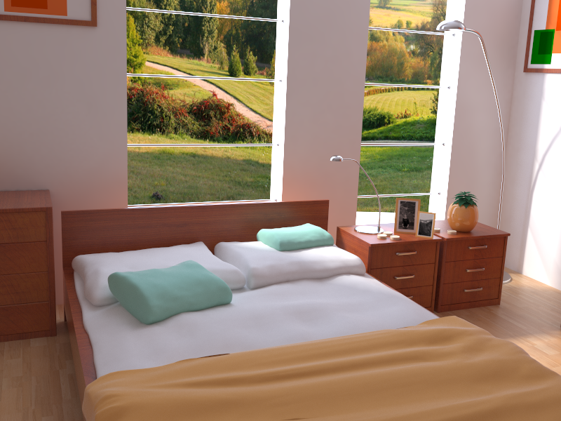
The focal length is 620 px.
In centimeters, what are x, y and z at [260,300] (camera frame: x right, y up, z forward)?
(-8, -38, 264)

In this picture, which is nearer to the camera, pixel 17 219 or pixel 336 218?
pixel 17 219

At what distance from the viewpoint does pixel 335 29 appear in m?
3.58

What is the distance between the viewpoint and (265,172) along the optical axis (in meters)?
5.80

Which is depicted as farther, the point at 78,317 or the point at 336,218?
the point at 336,218

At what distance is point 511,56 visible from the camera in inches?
161

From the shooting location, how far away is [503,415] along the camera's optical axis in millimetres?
1782

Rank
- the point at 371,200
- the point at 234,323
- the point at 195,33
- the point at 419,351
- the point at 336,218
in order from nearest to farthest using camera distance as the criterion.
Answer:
the point at 419,351 → the point at 234,323 → the point at 336,218 → the point at 195,33 → the point at 371,200

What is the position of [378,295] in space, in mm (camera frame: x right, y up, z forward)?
(432, -375, 2742)

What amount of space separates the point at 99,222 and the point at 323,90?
4.86 feet

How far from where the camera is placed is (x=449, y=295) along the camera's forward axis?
3427 millimetres

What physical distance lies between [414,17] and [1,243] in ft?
13.9

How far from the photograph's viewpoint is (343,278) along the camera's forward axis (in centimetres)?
292

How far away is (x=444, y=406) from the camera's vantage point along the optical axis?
180 centimetres

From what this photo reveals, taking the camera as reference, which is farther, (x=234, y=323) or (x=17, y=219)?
(x=17, y=219)

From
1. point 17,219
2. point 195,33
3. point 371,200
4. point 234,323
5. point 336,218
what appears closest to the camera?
point 234,323

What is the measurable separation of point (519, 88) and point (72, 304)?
3.11 meters

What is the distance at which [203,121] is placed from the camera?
554cm

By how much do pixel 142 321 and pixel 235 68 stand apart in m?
3.58

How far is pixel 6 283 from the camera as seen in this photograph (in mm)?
2822

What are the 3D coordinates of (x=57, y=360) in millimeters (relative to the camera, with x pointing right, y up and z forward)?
(-961, -644, 2715)

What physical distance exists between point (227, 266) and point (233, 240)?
0.52 metres

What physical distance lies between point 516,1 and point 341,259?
227 cm
